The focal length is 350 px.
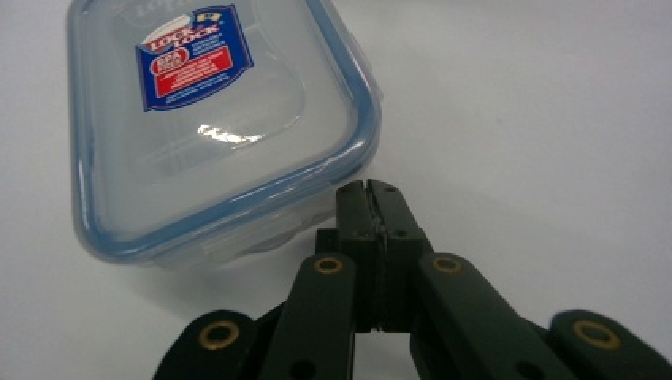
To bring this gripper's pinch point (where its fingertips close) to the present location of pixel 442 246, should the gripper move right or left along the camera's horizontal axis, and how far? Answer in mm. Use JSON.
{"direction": "right", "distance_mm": 32}

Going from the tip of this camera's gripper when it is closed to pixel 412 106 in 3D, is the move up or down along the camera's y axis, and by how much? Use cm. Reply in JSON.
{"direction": "up", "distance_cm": 4.4}

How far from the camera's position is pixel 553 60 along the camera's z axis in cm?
15.0

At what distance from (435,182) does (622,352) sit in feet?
0.308

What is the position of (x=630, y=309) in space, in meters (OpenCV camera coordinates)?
(0.098, 0.040, 0.114)

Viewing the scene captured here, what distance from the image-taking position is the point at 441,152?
0.474ft

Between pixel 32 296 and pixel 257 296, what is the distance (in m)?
0.107

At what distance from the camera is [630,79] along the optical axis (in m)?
0.141

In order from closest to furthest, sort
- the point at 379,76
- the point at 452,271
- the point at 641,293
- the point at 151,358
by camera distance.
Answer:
the point at 452,271 → the point at 641,293 → the point at 151,358 → the point at 379,76

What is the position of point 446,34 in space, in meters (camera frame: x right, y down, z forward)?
(0.053, -0.075, 0.164)

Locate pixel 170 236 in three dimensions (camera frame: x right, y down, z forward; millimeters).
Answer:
(-45, 13, 94)

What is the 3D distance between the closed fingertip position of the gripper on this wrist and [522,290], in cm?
6.5

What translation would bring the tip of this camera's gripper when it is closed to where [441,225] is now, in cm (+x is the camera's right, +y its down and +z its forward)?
(3.2, 0.7, 2.2)

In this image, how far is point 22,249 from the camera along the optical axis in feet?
0.535

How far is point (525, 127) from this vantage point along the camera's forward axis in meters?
0.142

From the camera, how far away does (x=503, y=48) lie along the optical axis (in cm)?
15.6

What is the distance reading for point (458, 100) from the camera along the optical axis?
151mm

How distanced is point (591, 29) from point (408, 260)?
0.151 meters

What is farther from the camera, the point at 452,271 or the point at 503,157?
the point at 503,157

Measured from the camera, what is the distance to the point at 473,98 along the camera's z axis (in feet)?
0.493

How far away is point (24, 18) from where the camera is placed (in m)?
0.227

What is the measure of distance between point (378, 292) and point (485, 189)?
0.262 feet

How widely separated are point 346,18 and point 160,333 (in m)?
0.170

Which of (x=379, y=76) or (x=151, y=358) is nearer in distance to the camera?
(x=151, y=358)

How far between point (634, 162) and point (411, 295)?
11.6 cm

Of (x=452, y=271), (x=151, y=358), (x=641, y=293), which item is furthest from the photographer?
(x=151, y=358)
